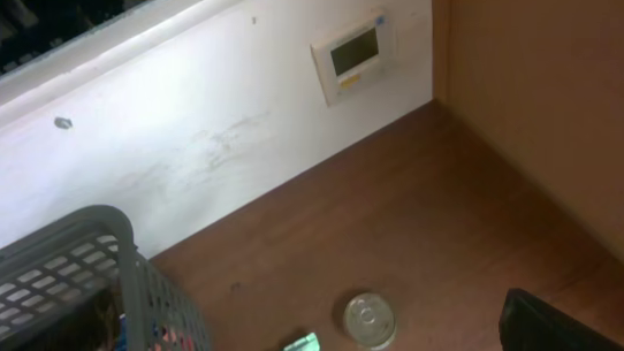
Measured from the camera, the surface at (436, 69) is 696 mm away.
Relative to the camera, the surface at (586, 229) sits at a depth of 560 mm.
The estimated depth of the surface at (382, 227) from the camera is 647 mm.
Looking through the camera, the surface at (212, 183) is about 659 mm away.
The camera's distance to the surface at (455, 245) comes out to 599 mm.
